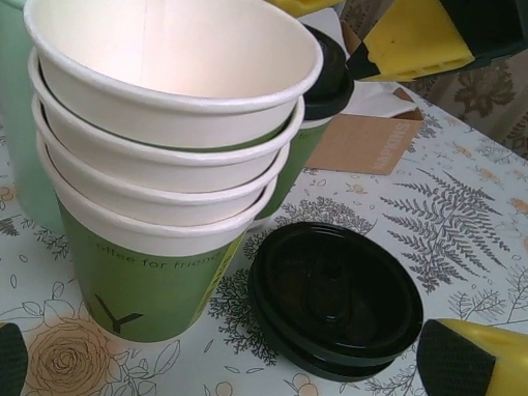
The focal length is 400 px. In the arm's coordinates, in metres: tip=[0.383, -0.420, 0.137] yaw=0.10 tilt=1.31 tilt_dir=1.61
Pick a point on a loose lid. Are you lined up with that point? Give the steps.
Loose lid: pixel (332, 297)
Where the gripper would land if it went straight down: below the picture
Offset right in the picture ≈ 0.085 m
Offset up in the picture ≈ 0.083 m
Picture right, in the arm's axes = (cos(yaw), sin(yaw)) = (cos(0.10), sin(0.10)) = (0.995, 0.100)
Picture up, in the arm's axes = (-sin(yaw), cos(yaw)) = (-0.100, 0.995)
Move = offset right × picture right + offset up × picture up = 0.085 × (0.995, 0.100) + 0.083 × (-0.100, 0.995) = (0.076, 0.091) m
New position = tip + move = (0.383, -0.420) + (0.076, 0.091) = (0.459, -0.329) m
Length of the move = √(0.076² + 0.091²) = 0.119 m
Lined up (within 0.02 m)? 0.119 ≥ 0.02, so no
